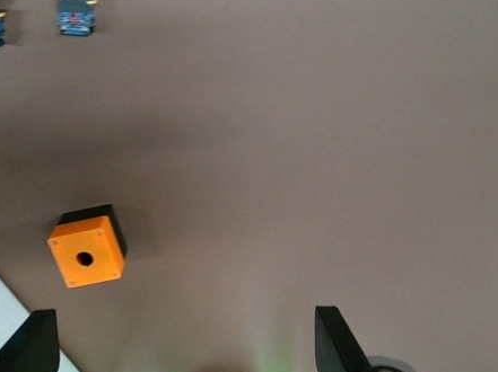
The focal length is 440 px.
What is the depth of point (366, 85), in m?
0.541
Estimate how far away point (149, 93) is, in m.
0.539
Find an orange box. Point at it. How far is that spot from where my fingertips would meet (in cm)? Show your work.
Where the fingertips would meet: at (187, 315), depth ≈ 16.4 cm
Orange box: at (86, 244), depth ≈ 54.6 cm
Ahead = object depth - fingertip depth = 54.6 - 16.4 = 38.2 cm
Right of the fingertips ≈ -15.2 cm
Down from the fingertips ≈ 5.0 cm
Total distance = √(ahead² + right² + down²) = √(38.2² + (-15.2)² + 5.0²) = 41.4 cm
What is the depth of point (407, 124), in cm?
56.2
